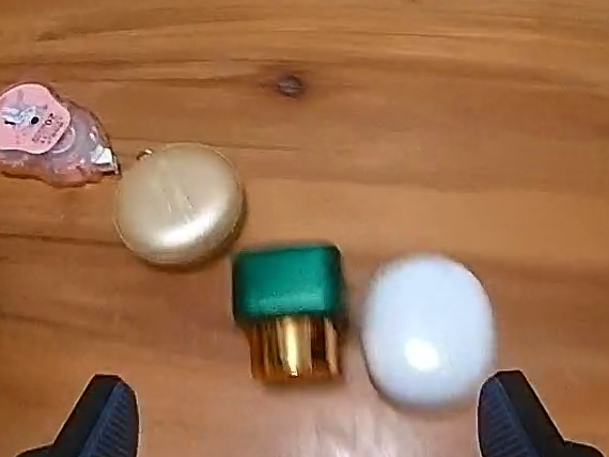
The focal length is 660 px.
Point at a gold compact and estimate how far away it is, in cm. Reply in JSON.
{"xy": [178, 199], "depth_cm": 25.3}
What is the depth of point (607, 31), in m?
0.29
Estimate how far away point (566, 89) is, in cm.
27.7
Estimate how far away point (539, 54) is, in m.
0.29
